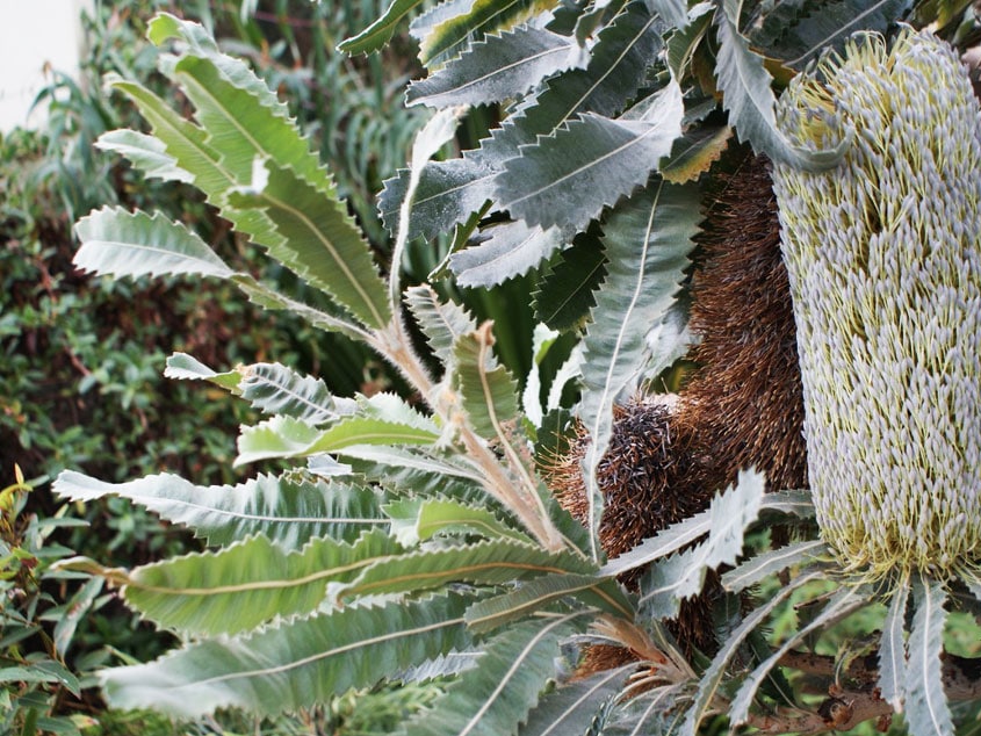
| nearer to lens (the brown seed cone at pixel (745, 339) / the curved leaf at pixel (294, 659)) | The curved leaf |
| Euclidean distance the cream flower spike at pixel (899, 311) to the brown seed cone at pixel (745, 339) | 9.0 centimetres |
| farther of the brown twig at pixel (868, 698) and the cream flower spike | The brown twig |
| viewer distance to the spot at (297, 637) | 52.2 centimetres |
| the spot at (686, 207) depth from viewpoint | 61.0 centimetres |
| estimated depth of the spot at (839, 518) | 57.7 centimetres |
| depth to the spot at (900, 142) | 54.8 centimetres |
